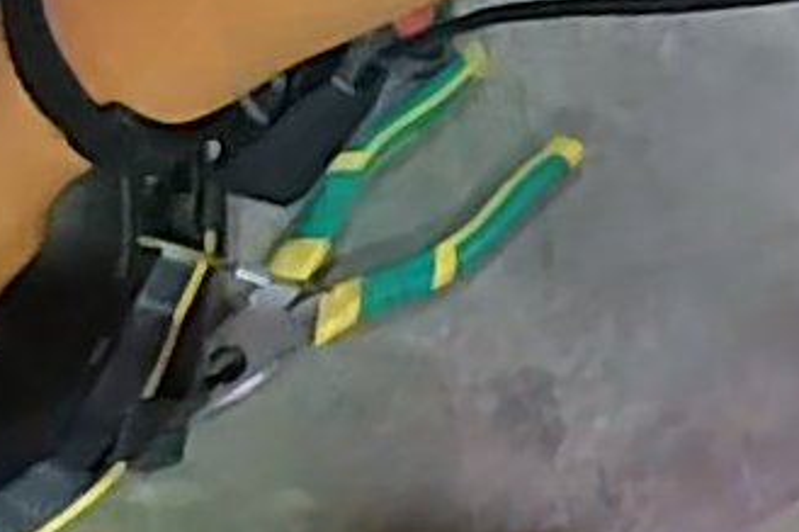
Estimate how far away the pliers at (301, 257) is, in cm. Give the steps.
Edges: (485, 70), (196, 362)
Real size parallel to the image plane ≈ 16.8 cm
Size in pixels = √((485 - 196)² + (362 - 70)²) = 411 px
Focal length ≈ 1600 px
Distance = focal length · real size / size in pixels = 1600 · 16.8 / 411 = 65.4 cm
